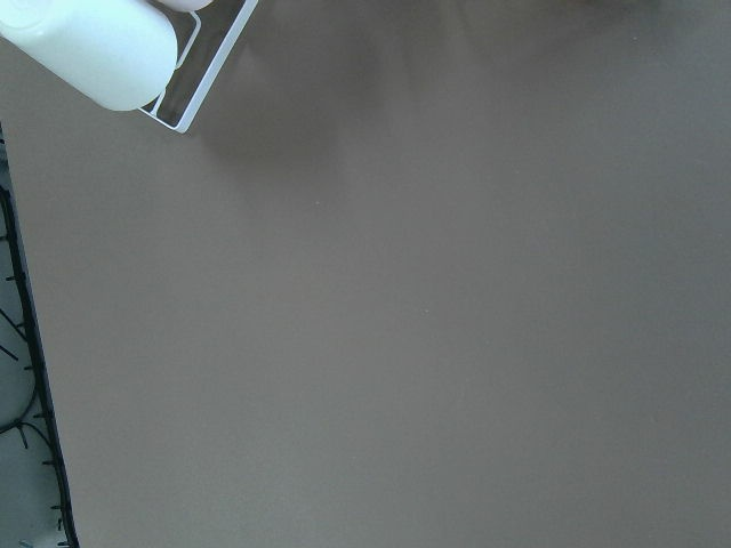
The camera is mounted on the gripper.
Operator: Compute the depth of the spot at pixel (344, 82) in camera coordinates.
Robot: 0.410 meters
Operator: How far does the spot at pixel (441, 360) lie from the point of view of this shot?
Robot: 0.407 meters
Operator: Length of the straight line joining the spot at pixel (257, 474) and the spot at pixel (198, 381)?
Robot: 0.091 meters
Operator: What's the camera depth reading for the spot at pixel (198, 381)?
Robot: 0.442 meters
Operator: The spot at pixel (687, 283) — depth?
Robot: 0.376 meters
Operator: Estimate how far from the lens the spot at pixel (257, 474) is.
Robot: 0.437 meters
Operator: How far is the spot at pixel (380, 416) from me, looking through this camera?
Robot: 0.417 meters
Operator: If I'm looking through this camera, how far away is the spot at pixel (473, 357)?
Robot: 0.403 meters
